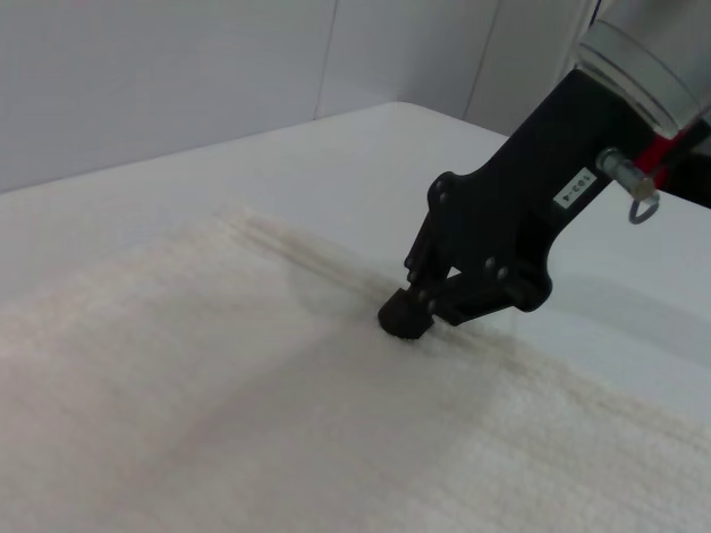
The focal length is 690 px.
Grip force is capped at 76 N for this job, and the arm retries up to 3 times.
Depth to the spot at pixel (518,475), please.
around 0.280 meters
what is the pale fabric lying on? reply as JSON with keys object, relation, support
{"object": "pale fabric", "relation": "on", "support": "white surface"}
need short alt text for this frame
A black robot gripper reaches down to the hemmed edge of an off-white cloth on a white table.
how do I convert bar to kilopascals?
Multiply the value in bar by 100 to get kilopascals.
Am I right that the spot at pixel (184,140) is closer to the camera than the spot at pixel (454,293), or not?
no
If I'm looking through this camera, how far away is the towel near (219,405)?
around 0.277 meters
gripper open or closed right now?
The gripper looks closed, with its fingertips together at the edge of the cloth.
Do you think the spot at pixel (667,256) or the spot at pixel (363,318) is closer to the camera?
the spot at pixel (363,318)
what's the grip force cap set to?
76 N
